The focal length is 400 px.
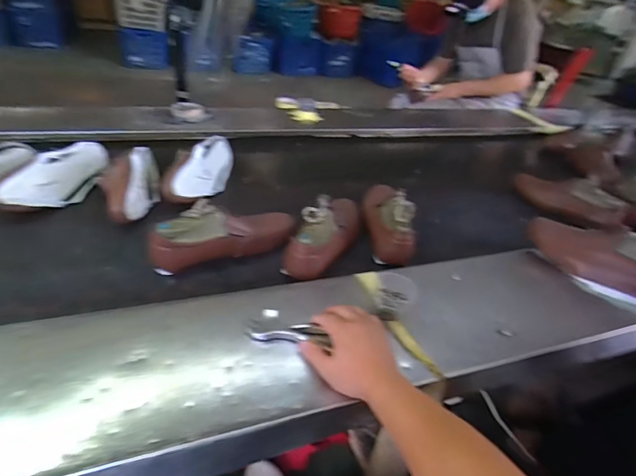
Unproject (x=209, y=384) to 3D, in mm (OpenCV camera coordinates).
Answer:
(-133, 180, 495)

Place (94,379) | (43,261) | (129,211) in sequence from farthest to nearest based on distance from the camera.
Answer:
1. (129,211)
2. (43,261)
3. (94,379)

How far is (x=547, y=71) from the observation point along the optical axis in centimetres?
208.9

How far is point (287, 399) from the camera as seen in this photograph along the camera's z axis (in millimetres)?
482

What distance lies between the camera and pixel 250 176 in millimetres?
1053

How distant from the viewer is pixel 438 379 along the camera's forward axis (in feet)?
1.73

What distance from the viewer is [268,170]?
108.4cm

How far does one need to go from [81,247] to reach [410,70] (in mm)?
1636

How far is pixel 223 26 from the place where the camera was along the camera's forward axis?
131.8cm

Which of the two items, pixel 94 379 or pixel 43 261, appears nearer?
pixel 94 379

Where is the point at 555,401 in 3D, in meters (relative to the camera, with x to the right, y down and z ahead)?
(0.706, 0.487, 1.199)

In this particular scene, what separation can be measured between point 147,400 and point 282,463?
0.82 m

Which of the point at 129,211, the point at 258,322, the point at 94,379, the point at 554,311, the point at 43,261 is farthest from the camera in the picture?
the point at 554,311

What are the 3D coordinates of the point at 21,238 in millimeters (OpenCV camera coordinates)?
(-533, 0, 725)

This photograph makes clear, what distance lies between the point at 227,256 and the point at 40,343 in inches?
12.25

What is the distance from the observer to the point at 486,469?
0.33 meters

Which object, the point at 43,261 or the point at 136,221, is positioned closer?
the point at 43,261

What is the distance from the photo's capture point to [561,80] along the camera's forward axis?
196.8 cm

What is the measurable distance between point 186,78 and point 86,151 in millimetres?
643

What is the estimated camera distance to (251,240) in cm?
75.1

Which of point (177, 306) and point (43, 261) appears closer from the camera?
point (177, 306)

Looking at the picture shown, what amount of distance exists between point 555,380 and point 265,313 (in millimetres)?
1011

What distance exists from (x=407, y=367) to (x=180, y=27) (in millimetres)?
1306
